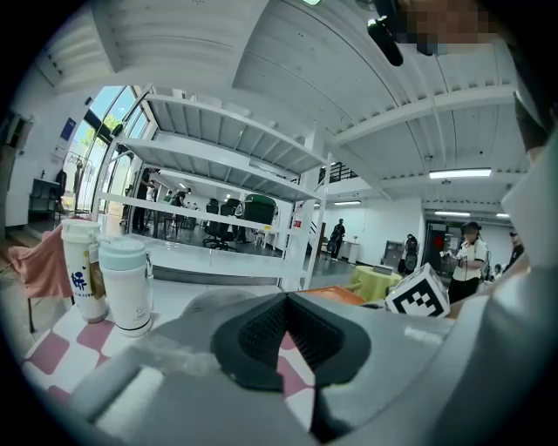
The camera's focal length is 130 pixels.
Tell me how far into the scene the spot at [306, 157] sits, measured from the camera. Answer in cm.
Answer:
130.4 cm.
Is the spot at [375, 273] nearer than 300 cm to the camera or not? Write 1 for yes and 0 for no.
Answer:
1
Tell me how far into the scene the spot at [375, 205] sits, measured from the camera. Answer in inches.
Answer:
150.6 in.
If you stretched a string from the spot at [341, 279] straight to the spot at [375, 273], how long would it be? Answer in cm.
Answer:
128.0 cm.
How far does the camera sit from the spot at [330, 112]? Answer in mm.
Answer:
1522 mm.
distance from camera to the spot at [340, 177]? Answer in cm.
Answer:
409.7 cm.
